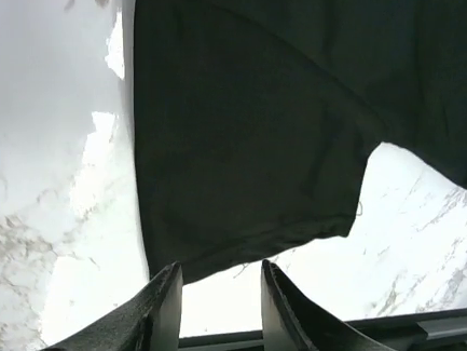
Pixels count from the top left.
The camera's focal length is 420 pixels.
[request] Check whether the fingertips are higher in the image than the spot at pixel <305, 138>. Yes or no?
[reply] No.
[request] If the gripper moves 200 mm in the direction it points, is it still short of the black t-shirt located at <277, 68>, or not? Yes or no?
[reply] No
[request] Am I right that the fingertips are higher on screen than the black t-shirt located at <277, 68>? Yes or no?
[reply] No.
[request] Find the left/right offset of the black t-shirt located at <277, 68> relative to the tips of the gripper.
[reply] About 27 mm to the right, I think.
